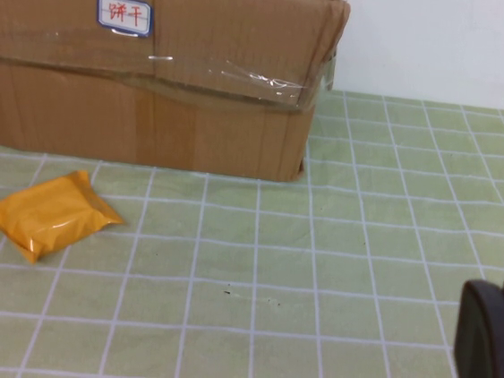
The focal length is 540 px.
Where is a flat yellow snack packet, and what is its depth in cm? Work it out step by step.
Position in the image: (51, 212)
Opposite edges: (42, 183), (70, 245)
Span in the image = √((70 - 42)² + (245 - 183)²) = 68 px
Real span ≈ 5.6 cm
Depth = focal length × real span / span in the image = 540 × 5.6 / 68 = 44.5 cm
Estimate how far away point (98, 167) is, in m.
0.501
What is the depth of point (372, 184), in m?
0.546
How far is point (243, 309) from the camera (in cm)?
41.2
